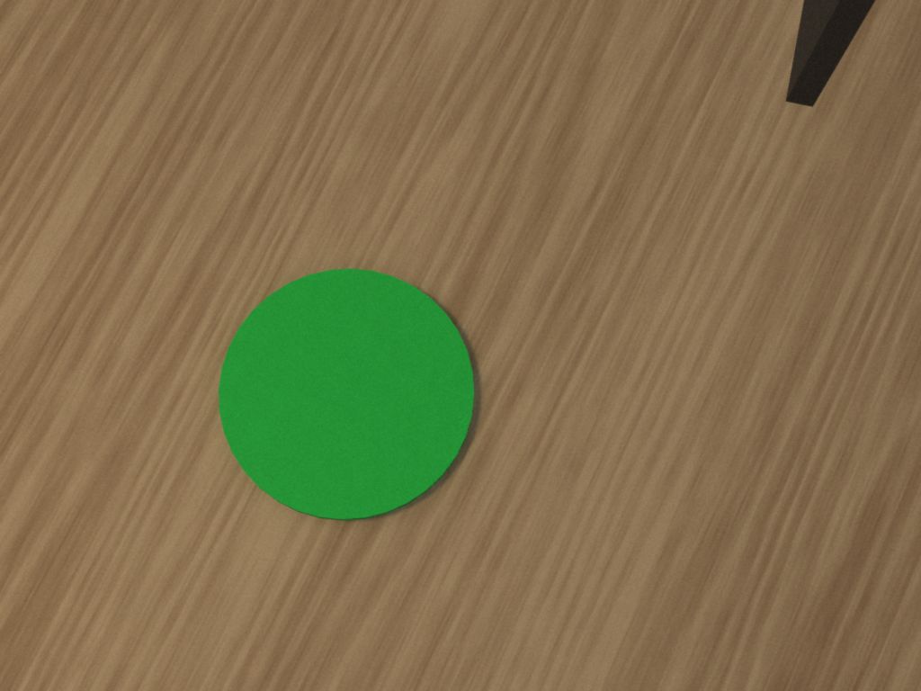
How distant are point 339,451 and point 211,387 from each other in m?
0.05

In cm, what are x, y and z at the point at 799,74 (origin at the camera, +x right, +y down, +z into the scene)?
(9.5, -7.6, 39.7)

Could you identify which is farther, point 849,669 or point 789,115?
point 789,115

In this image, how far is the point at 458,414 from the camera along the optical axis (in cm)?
48.3

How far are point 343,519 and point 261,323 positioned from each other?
0.243 ft

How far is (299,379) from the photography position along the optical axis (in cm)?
48.6

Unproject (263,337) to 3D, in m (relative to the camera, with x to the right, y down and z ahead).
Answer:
(-0.068, -0.003, 0.490)

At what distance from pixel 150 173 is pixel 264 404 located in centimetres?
9.6

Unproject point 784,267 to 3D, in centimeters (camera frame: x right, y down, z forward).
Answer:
(11.4, -2.7, 49.9)

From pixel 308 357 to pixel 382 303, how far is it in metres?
0.03

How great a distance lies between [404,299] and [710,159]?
4.77 inches

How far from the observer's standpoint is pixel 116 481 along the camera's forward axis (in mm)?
483

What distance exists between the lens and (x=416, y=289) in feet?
1.62

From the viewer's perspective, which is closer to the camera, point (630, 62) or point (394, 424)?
point (394, 424)

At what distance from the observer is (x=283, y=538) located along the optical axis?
47.8 centimetres

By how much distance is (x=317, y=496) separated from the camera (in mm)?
477

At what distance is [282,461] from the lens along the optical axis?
1.574 feet

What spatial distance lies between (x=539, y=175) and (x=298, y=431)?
12.5cm

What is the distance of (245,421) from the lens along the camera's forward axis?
483mm

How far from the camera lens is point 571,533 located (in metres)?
0.48
